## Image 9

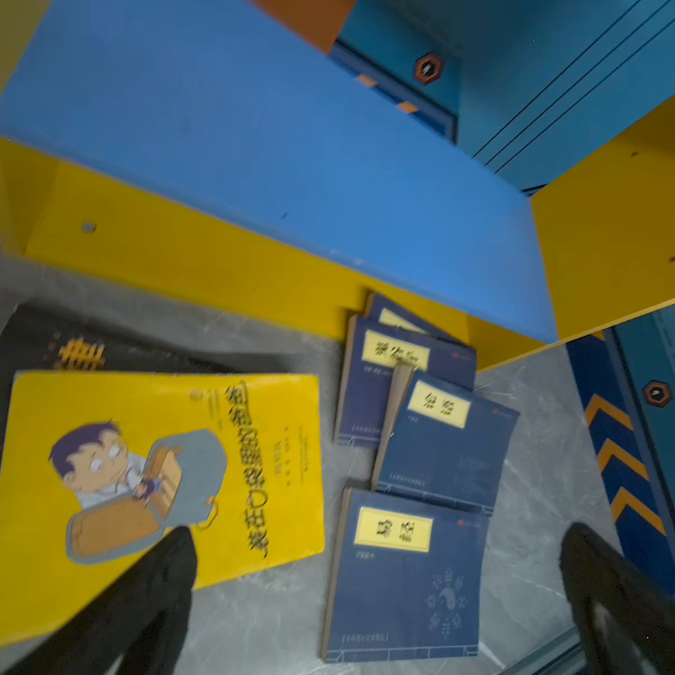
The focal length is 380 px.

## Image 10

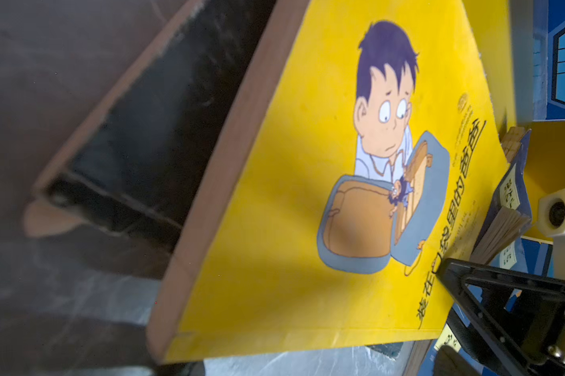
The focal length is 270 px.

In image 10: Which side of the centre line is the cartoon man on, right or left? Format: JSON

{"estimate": "right"}

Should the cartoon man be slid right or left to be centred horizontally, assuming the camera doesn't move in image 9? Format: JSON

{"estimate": "right"}

